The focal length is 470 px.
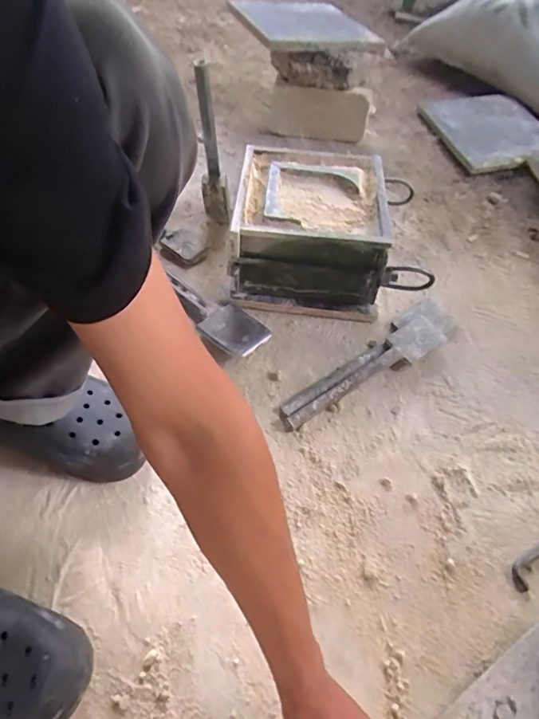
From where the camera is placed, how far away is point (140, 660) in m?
0.486

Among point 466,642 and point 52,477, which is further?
point 52,477

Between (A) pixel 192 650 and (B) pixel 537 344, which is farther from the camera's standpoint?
(B) pixel 537 344

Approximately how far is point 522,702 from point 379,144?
37.42 inches

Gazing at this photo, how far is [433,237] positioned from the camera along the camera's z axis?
87.6 centimetres

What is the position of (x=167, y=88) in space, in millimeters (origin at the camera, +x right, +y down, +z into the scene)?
(-60, -159, 279)

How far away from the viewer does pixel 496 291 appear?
81.5cm

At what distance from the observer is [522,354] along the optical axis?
737 mm

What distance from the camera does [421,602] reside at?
53.7 cm

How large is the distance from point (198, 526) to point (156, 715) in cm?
26.8

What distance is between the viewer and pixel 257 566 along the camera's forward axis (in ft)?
1.078

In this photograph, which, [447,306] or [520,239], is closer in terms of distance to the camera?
[447,306]

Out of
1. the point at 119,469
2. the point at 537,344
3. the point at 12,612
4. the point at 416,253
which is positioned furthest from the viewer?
the point at 416,253

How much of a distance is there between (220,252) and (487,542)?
1.889ft

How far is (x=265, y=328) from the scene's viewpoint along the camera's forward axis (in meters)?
0.700

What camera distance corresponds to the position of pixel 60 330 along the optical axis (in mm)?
400

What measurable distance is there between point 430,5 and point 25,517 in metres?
1.506

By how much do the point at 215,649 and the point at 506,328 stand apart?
0.622 meters

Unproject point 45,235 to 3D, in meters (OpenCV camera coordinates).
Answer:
(-0.107, -0.059, 0.226)

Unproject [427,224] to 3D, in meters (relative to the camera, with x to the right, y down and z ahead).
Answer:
(0.303, -0.258, 0.907)

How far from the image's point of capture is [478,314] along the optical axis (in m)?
0.777

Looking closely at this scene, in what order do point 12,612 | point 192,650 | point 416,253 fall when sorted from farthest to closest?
point 416,253
point 192,650
point 12,612

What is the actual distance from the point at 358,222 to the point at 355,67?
0.364 m
